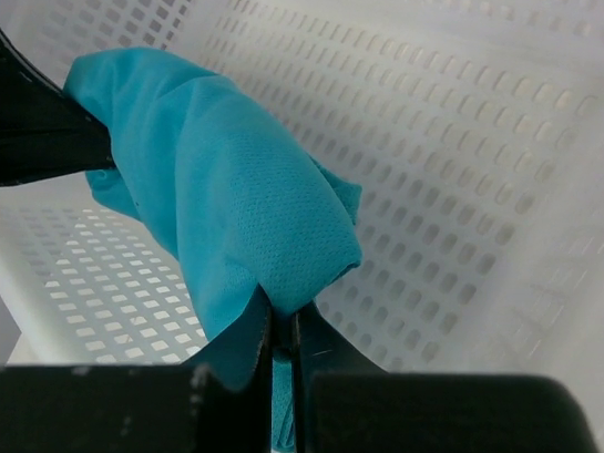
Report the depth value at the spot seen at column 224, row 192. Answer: About 14 cm
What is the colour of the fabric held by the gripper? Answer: The fabric is turquoise blue.
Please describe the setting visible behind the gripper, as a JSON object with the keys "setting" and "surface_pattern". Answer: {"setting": "a white plastic basket", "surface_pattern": "rows of small, rounded slots"}
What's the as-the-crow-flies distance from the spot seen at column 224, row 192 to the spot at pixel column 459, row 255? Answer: About 13 cm
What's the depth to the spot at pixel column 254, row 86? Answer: About 32 cm
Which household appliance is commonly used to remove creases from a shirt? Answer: A clothes iron.
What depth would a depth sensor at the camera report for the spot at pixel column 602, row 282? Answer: About 18 cm
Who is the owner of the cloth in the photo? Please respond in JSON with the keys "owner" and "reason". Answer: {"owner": null, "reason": "The photo does not show who owns the cloth, so this cannot be determined."}
